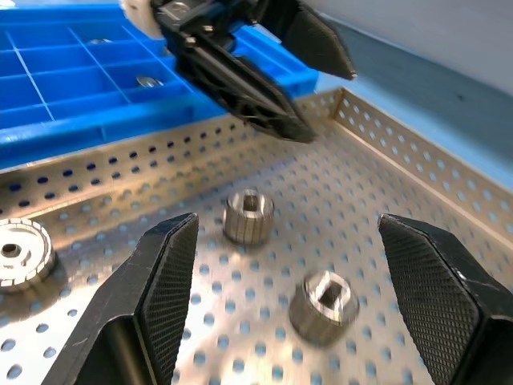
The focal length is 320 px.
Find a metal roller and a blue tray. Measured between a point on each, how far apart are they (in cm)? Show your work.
Metal roller: pixel (248, 220), depth ≈ 20.7 cm
Blue tray: pixel (74, 71), depth ≈ 28.0 cm
Difference across the image ≈ 20.3 cm
Depth difference = 28.0 - 20.7 = 7.3 cm
Straight-line distance = sqrt(difference across the image^2 + depth difference^2) = sqrt(20.3^2 + 7.3^2) = 21.6 cm
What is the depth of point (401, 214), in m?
0.268
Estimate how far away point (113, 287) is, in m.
0.064
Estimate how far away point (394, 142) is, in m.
0.316
